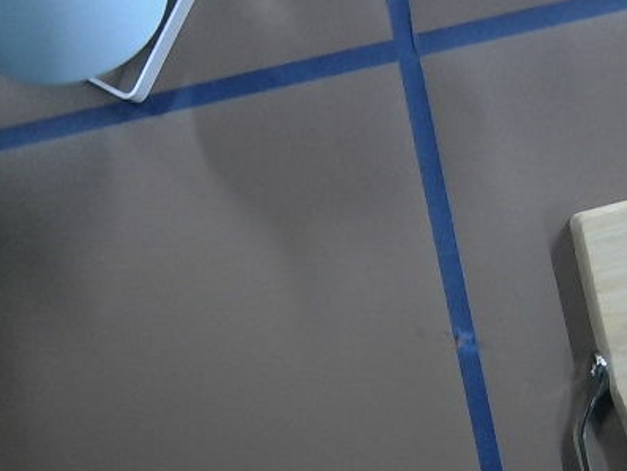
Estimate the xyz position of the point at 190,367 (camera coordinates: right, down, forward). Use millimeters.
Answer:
(-57, 62, 345)

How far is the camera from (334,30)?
337 mm

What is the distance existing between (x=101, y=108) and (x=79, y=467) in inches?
6.62

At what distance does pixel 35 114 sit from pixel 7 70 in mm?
110

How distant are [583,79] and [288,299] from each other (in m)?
0.166

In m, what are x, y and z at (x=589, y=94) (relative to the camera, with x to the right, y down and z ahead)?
(0.123, -0.063, 0.324)

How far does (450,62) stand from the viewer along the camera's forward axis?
33.1 cm

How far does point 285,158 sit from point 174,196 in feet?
0.177

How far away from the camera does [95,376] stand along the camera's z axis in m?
0.350

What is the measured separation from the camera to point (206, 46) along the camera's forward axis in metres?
0.344

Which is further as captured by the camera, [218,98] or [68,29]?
[218,98]

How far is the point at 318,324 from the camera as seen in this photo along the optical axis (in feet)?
1.111

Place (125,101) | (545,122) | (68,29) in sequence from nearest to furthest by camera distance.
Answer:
1. (68,29)
2. (545,122)
3. (125,101)

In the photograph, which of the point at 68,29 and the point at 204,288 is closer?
the point at 68,29

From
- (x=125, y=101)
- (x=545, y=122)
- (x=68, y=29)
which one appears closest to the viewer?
(x=68, y=29)

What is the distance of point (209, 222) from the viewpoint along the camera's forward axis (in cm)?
34.4

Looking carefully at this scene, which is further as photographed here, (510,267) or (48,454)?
(48,454)

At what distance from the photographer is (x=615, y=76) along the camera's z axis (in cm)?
32.2

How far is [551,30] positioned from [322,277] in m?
0.150

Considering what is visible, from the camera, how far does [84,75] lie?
0.820 ft

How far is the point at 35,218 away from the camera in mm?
353

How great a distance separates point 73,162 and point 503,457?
0.241 m

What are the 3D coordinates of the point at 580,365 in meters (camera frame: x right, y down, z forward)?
(0.122, 0.059, 0.325)
